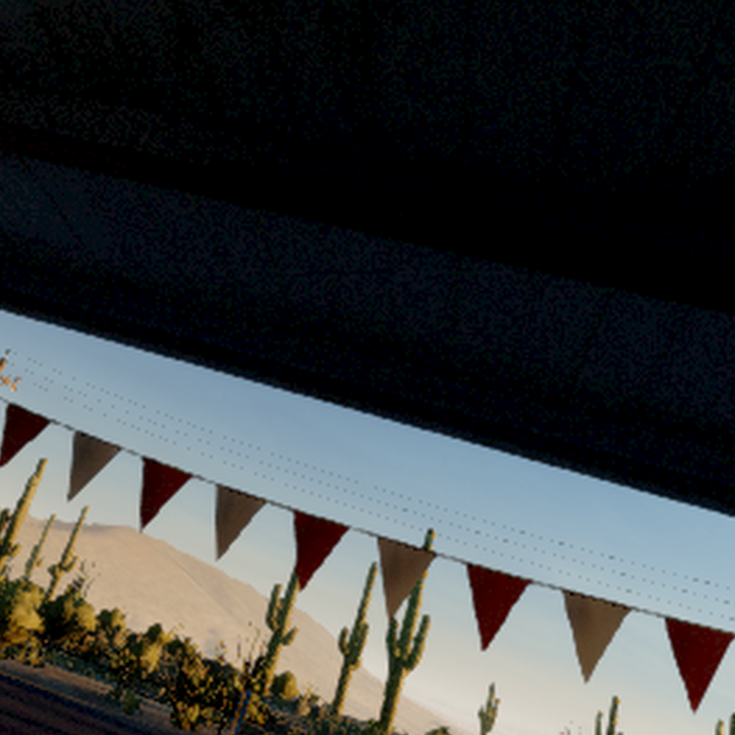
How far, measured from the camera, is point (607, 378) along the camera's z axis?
194 inches

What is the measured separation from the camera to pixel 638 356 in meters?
4.55

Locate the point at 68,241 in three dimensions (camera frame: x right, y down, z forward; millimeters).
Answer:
(-1874, -810, 5375)

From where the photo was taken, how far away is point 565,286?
4060 mm

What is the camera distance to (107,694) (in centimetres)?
2426

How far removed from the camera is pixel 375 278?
179 inches

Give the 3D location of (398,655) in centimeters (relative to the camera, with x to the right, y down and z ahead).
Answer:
(116, 1313, 4682)

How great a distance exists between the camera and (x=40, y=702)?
63.1ft

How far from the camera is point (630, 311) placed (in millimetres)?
4117

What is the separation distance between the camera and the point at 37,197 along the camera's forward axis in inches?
190

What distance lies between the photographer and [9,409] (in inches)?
225
